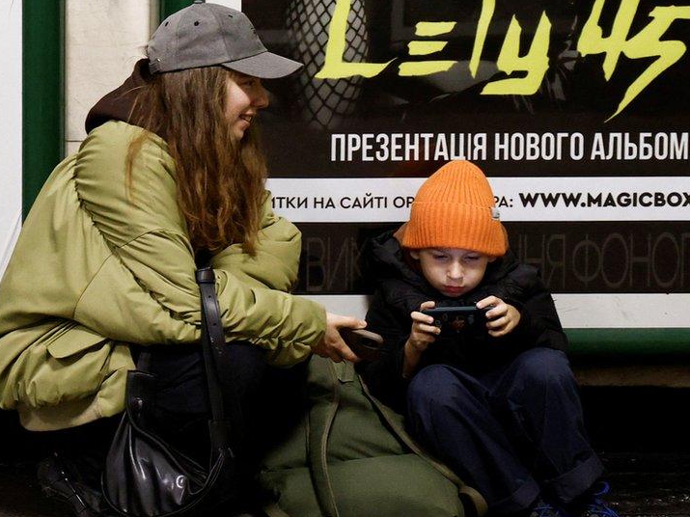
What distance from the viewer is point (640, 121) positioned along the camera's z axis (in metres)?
3.79

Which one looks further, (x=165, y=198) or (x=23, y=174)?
(x=23, y=174)

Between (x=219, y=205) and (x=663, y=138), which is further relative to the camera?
(x=663, y=138)

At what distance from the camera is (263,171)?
3195 millimetres

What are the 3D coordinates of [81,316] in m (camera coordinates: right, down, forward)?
(-0.65, 0.14, 2.84)

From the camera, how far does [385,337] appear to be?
3.31 m

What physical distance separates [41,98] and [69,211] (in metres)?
0.85

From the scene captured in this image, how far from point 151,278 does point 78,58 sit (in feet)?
3.90

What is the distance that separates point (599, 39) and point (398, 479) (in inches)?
65.0

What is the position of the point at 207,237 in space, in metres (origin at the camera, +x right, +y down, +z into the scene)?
(-0.36, -0.05, 3.02)

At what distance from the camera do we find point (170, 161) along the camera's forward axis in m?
2.94

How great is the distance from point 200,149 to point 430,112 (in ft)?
3.44

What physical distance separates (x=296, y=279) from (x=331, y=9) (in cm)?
97

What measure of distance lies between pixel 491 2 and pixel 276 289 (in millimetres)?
1280

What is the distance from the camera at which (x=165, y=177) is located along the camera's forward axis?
2925 mm

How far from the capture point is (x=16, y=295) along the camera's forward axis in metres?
2.90

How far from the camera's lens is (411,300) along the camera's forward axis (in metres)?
3.24

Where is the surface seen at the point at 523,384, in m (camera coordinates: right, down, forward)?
(0.48, 0.34, 3.11)

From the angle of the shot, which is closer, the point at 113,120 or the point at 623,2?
the point at 113,120

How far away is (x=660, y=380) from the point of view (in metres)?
3.94

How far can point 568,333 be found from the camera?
3785mm
